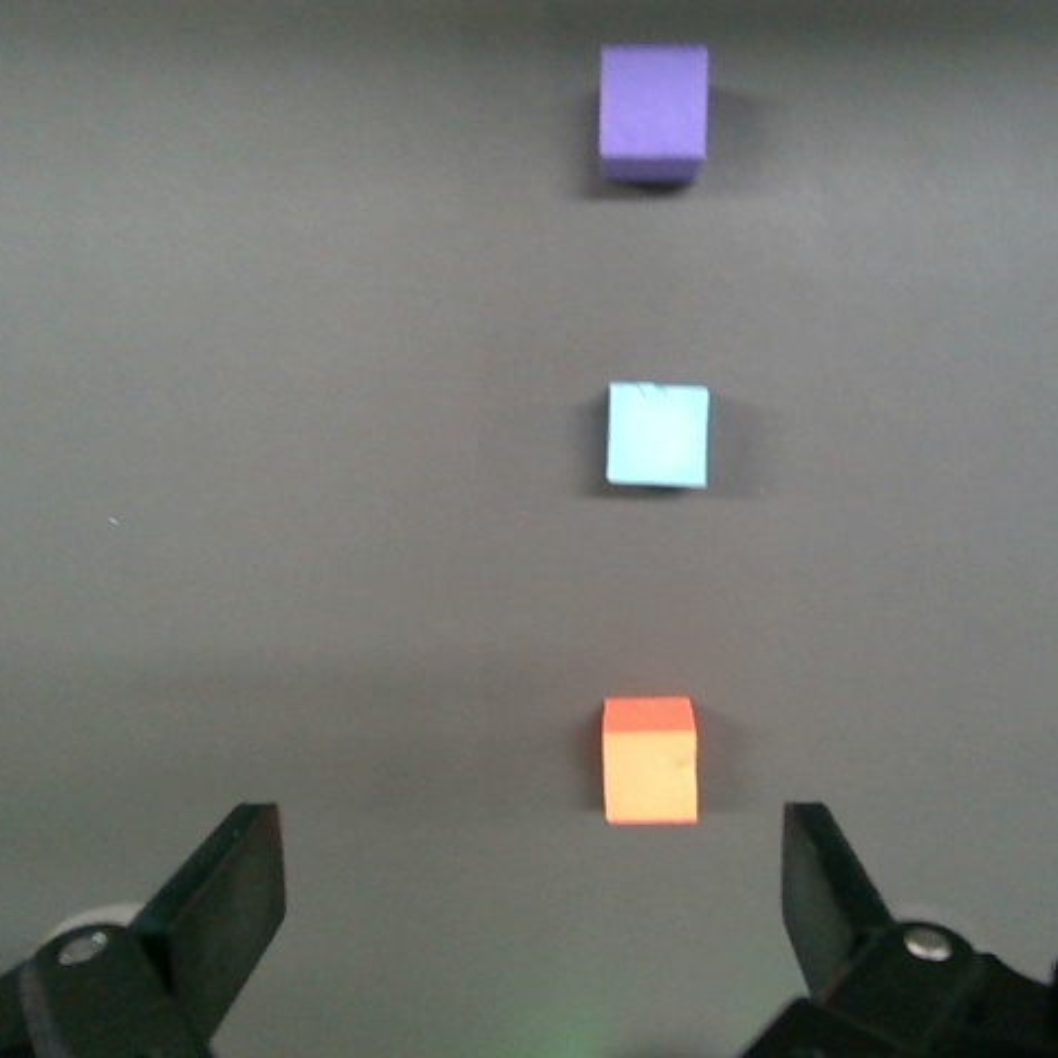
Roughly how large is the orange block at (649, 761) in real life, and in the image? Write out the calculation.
Actual span ≈ 8.2 cm
Edges: (648, 700), (651, 823)
Apparent span = sqrt((651 - 648)^2 + (823 - 700)^2) = 123 px
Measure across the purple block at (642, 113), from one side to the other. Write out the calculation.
Actual span ≈ 6.1 cm
Edges: (600, 113), (706, 113)
Apparent span = 706 - 600 = 106 px
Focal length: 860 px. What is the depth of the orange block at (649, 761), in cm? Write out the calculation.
Depth = focal length * actual span / apparent span = 860 * 8.2 / 123 = 57.3 cm
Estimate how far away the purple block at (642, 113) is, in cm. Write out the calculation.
Depth = focal length * actual span / apparent span = 860 * 6.1 / 106 = 49.5 cm
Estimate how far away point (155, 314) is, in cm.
59.0
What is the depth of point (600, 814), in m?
0.625
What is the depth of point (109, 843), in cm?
65.7
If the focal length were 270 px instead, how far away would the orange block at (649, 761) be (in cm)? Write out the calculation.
Depth = focal length * actual span / apparent span = 270 * 8.2 / 123 = 18.0 cm
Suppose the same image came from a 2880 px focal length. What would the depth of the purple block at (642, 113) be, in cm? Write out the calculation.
Depth = focal length * actual span / apparent span = 2880 * 6.1 / 106 = 165.7 cm
